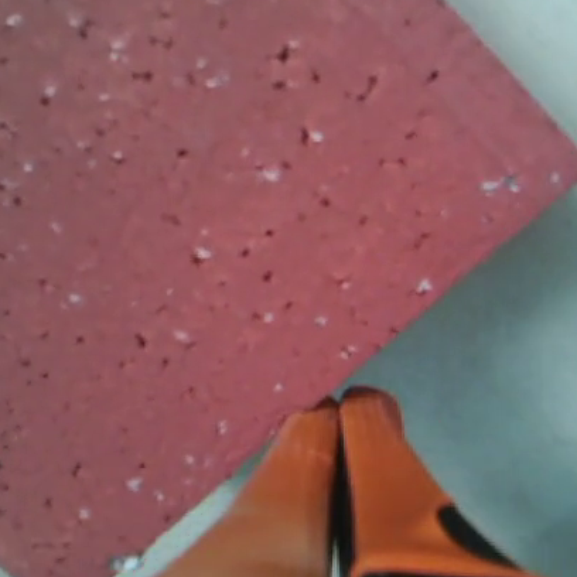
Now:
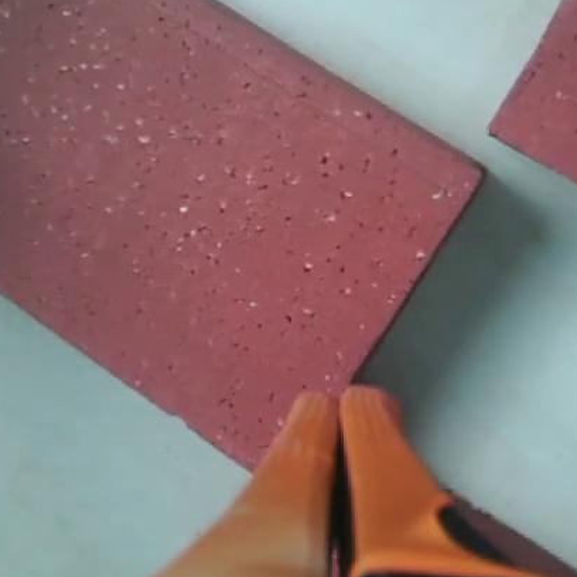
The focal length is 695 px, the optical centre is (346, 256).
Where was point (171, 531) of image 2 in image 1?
out of view
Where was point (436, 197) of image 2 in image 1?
moved
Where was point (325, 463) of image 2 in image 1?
on the gripper
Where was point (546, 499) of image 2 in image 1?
out of view
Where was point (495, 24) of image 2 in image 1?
out of view
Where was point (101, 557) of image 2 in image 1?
out of view
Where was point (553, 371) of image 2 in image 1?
out of view
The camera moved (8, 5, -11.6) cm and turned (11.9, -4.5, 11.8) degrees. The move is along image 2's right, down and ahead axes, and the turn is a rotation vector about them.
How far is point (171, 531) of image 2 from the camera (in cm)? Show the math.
In image 1: out of view, so can't triangulate
Depth by eye ≈ 29.2 cm
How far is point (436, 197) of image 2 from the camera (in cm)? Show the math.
In image 1: it moved, so can't triangulate
Depth by eye ≈ 19.6 cm
